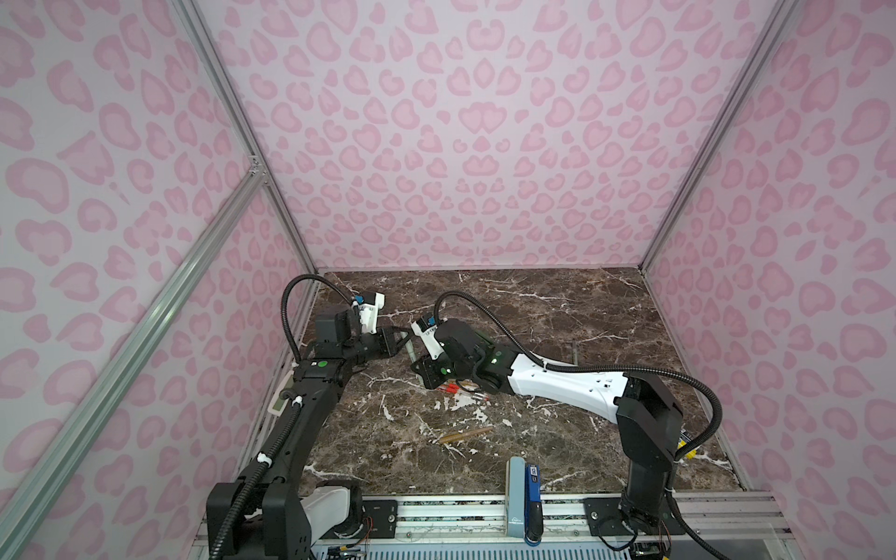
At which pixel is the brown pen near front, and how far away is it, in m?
(444, 439), 0.857 m
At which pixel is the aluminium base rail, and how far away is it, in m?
(754, 514), 0.766 m
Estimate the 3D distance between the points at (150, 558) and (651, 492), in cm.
90.4
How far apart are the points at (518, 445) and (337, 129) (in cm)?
91.7
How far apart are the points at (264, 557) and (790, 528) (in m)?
1.00
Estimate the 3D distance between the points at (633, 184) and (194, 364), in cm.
121.0
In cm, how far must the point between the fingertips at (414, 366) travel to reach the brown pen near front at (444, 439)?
20.6
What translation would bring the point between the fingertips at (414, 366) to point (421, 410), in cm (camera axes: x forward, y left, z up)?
9.7, -0.5, -13.4
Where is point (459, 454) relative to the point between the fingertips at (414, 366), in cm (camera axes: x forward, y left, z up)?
2.6, -10.4, -21.5
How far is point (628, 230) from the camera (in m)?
1.15
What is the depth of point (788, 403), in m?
0.75
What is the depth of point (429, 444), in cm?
85.6
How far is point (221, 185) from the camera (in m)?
0.82
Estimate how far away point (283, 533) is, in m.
0.40
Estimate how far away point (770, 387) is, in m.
0.79
